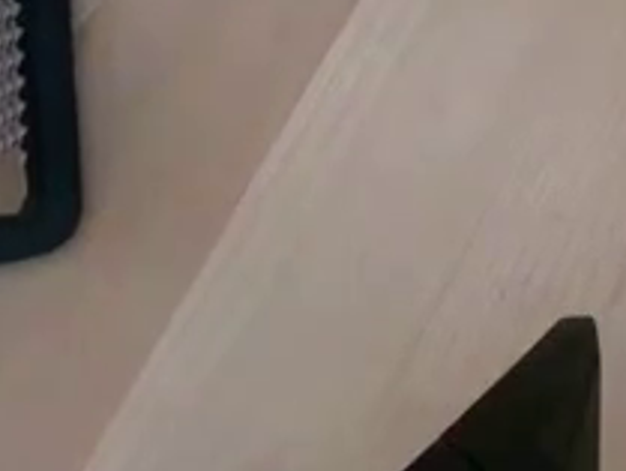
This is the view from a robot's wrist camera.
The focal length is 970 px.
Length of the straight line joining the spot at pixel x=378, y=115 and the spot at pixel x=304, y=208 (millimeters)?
approximately 25 millimeters

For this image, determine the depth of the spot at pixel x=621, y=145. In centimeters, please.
approximately 20.3 centimeters

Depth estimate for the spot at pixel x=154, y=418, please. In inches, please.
approximately 8.2 inches

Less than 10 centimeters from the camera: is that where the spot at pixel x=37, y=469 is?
no

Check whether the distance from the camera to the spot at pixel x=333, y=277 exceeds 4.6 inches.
yes

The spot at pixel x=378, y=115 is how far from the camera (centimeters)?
approximately 21.2 centimeters

